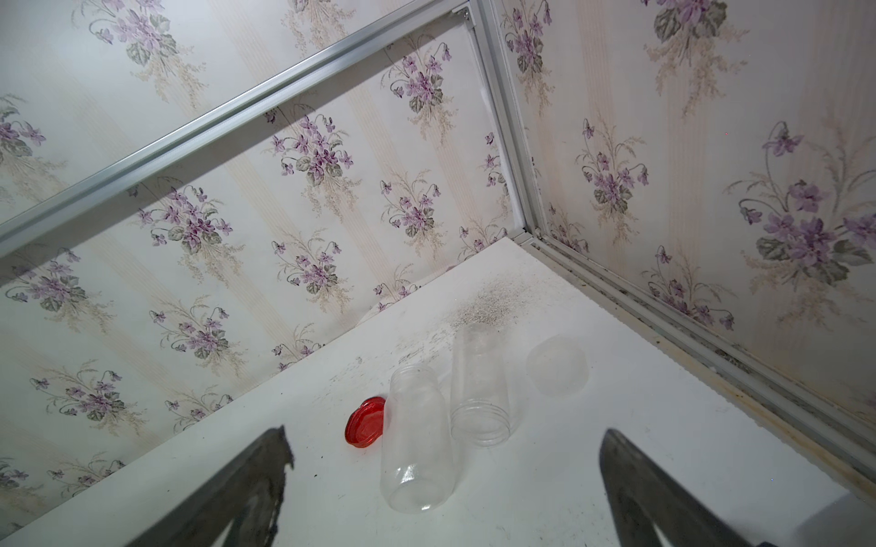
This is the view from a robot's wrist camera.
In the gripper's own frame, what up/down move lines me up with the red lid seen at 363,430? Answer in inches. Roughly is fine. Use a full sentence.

For the arm to point straight at the red lid seen at 363,430, its up/down shift in the gripper's own frame is 11 in down.

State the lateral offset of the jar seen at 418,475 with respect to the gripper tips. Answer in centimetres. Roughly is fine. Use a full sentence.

I need to move sideways to line up with the jar seen at 418,475, and the move is 2 cm to the left.

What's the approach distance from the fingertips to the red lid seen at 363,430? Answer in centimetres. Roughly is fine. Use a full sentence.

The axial distance from the jaws to the red lid seen at 363,430 is 22 cm.

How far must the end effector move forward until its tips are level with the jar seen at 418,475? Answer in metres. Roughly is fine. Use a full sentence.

To be level with the jar seen at 418,475, the gripper must still advance 0.11 m.

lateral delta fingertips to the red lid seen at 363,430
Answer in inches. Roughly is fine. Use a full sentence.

The left-right offset of the red lid seen at 363,430 with respect to the end effector is 4 in to the left.

